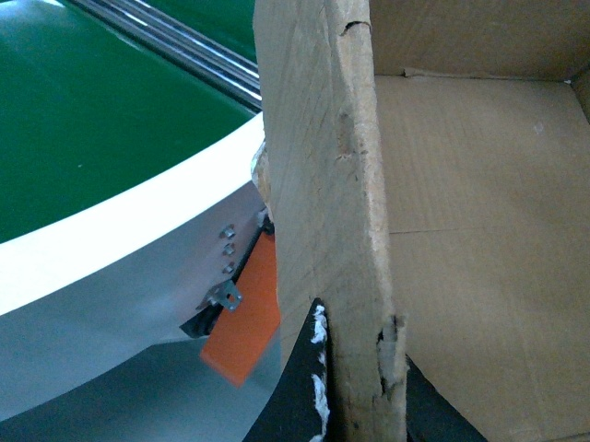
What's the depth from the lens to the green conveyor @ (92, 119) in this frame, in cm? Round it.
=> approx. 47 centimeters
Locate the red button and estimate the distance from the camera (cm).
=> not in frame
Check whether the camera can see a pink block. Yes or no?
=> no
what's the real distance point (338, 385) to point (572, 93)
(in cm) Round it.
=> approx. 41 centimeters
